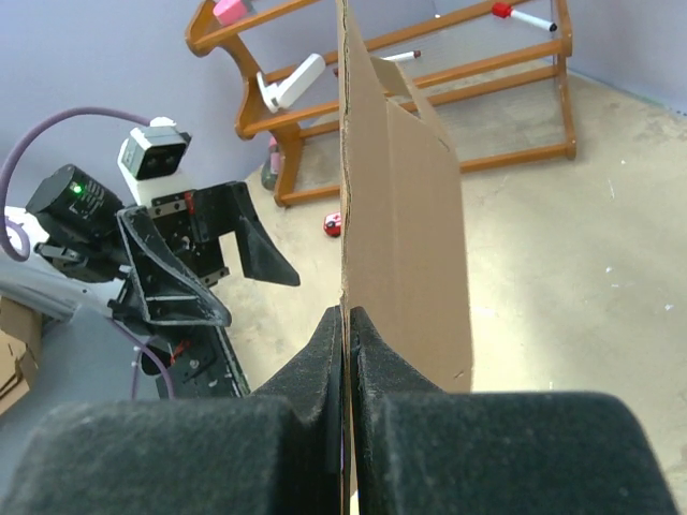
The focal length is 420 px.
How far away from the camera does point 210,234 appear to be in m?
0.414

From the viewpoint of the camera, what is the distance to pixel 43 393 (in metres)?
0.803

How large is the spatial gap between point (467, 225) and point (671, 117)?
0.304 meters

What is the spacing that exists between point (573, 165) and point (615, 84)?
163mm

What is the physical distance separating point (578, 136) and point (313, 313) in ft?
1.536

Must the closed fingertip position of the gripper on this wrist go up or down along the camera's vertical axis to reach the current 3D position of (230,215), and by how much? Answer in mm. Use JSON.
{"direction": "up", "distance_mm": 65}

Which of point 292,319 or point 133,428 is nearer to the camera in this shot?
point 133,428

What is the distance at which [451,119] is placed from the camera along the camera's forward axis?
28.62 inches

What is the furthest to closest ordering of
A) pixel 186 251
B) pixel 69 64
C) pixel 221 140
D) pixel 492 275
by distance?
pixel 221 140, pixel 69 64, pixel 492 275, pixel 186 251

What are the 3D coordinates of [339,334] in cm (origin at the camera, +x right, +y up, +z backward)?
(-0.3, -1.9, -11.0)

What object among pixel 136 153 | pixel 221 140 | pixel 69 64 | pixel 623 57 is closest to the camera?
pixel 136 153

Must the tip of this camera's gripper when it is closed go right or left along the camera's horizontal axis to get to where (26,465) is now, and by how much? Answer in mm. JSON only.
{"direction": "left", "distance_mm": 24}

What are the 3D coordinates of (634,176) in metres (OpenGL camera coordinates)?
(0.370, 0.113, -0.542)

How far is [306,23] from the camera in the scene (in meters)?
0.760

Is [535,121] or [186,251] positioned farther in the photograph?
[535,121]

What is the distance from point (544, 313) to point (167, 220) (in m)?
0.430

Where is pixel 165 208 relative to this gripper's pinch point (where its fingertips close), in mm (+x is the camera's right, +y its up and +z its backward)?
(-165, 65, -228)

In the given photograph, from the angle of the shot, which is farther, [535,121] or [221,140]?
[221,140]

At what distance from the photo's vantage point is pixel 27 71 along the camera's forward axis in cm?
63.9

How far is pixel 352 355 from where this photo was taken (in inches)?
3.99

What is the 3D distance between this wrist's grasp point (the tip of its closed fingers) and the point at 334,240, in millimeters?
556

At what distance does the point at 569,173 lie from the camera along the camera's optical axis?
0.583 meters

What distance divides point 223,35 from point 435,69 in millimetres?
301

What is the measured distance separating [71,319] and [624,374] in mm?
987

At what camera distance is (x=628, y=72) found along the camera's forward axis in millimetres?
600

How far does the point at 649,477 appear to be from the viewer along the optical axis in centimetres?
3.0

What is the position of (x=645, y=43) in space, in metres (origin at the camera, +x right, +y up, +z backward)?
(0.391, 0.291, -0.552)
